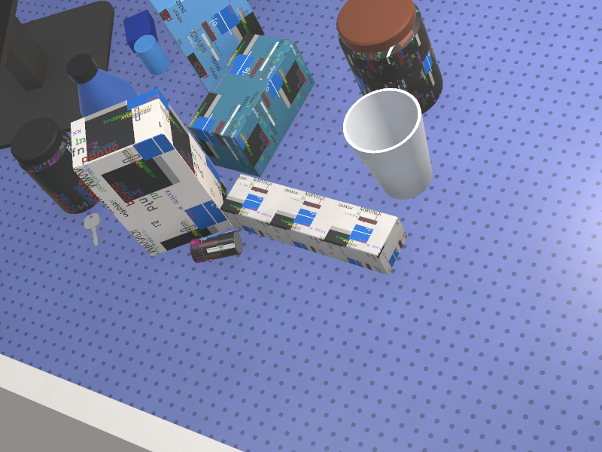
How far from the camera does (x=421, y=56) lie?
39.44 inches

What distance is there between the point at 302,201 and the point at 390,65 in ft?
0.535

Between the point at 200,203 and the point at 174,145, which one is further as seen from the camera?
the point at 200,203

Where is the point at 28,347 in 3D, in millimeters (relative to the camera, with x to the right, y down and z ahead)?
(-298, 133, 1075)

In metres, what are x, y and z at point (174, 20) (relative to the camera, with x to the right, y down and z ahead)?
(-0.137, -0.222, 1.062)

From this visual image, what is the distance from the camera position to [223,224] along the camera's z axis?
3.486ft

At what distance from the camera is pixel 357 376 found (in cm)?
92.2

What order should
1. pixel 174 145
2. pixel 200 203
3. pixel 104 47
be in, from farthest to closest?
pixel 104 47 > pixel 200 203 > pixel 174 145

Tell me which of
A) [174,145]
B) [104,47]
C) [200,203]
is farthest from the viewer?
[104,47]

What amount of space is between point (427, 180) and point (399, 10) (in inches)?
6.78

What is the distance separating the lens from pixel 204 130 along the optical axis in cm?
105.6

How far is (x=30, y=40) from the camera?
128.2 cm

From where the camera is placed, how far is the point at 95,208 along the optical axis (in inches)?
45.41

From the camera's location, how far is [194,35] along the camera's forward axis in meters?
1.087

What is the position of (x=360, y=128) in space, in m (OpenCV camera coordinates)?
(0.060, -0.098, 0.985)

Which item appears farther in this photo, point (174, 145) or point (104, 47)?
point (104, 47)

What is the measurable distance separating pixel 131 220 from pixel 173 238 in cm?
5.8

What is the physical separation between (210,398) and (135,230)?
20.1 centimetres

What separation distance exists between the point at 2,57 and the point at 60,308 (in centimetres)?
32.4

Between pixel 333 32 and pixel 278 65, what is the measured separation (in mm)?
136

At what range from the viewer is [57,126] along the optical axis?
108.4 centimetres

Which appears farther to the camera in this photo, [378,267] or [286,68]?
[286,68]

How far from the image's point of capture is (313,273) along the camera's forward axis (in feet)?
3.283
